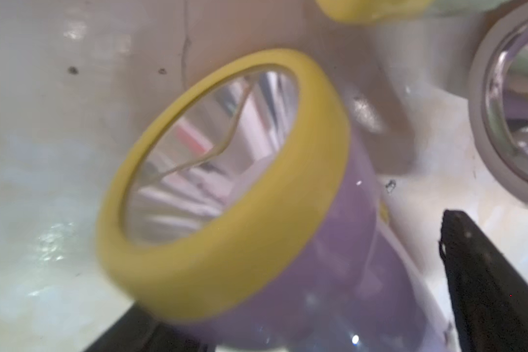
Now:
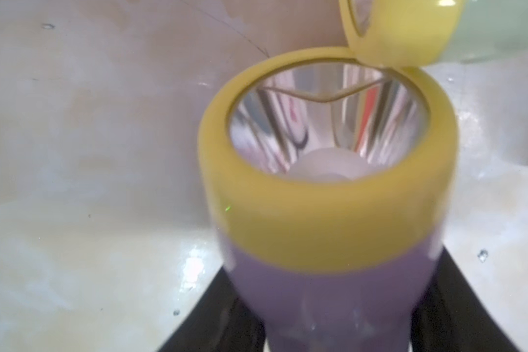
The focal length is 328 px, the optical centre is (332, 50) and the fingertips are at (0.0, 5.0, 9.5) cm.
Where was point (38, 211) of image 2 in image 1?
out of view
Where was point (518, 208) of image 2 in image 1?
[433, 137]
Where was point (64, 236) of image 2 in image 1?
out of view
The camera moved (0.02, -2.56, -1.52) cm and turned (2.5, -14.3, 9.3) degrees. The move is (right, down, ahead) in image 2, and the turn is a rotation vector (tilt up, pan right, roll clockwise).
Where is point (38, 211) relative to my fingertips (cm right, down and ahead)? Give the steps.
Same point in image 1: out of view, so can't triangulate
Depth by eye ≈ 9.2 cm
Right of the camera ≈ -8.3 cm
Down from the camera ≈ 4.3 cm
From the fingertips = (right, down, depth) - fingertips = (-8.3, 4.3, 9.2) - (0.0, 5.0, 9.5) = (-8.3, -0.7, -0.3) cm
Is that point where the fingertips would close? no
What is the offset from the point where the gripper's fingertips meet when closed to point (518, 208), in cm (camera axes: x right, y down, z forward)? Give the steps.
Same point in image 1: (433, 137)
Lens distortion: small
Corrected for the turn = (433, 137) rotated by (-2.5, 14.3, -9.3) degrees = (551, 137)
Parallax in y = 137 - 208 = -71 px
Pixels from centre = 137 - 50 = 87 px
Depth = (focal length × move down - pixels from centre × move ahead) / parallax = (328 × (-2.56) - 87 × (-1.52)) / (-71) = (-839.68 - (-132.24)) / (-71) = -707.44 / (-71) = 10.0 cm
Right of the camera ≈ 5.7 cm
Down from the camera ≈ 4.5 cm
From the fingertips = (right, down, depth) - fingertips = (5.7, 4.5, 10.0) - (0.0, 5.0, 9.5) = (5.7, -0.5, 0.5) cm
Is that point where the fingertips would close? no
